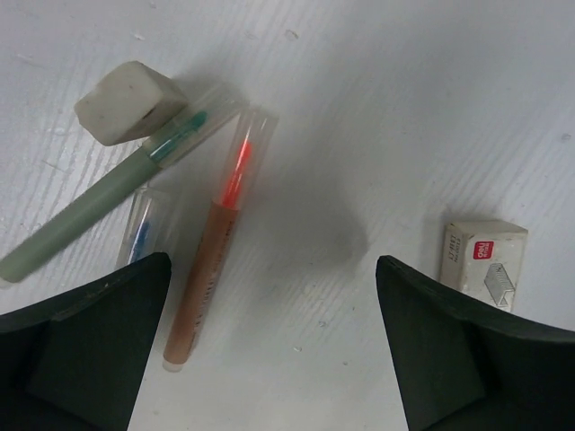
- the surface at x=197, y=249 observed depth (cm): 15.0
- depth to the surface at x=399, y=283 (cm): 11.9
- viewer distance to the surface at x=517, y=41 (cm): 14.2
- depth at the surface at x=381, y=218 (cm): 15.7
- 3D dist the surface at x=381, y=218 to the surface at x=313, y=102 (cm): 5.9
